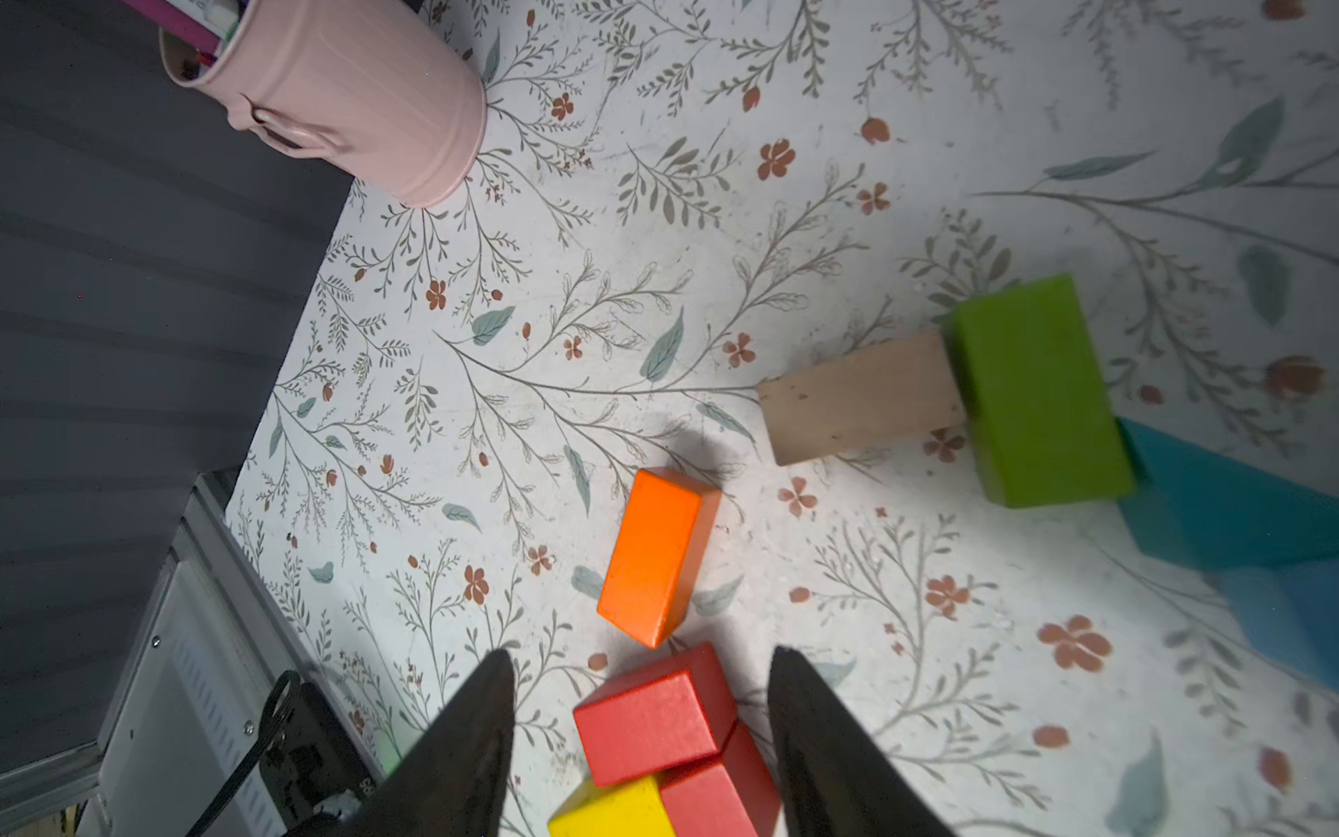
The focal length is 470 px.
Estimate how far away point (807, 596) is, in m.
0.184
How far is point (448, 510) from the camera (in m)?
0.270
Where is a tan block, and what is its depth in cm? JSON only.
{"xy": [861, 396], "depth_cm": 15.6}
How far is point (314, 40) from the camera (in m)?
0.206
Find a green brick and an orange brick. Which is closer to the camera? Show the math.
Green brick: at (1036, 392), depth ≈ 13.5 cm
Orange brick: at (659, 555), depth ≈ 18.2 cm
Depths: 13.5 < 18.2
Closer to the camera: green brick
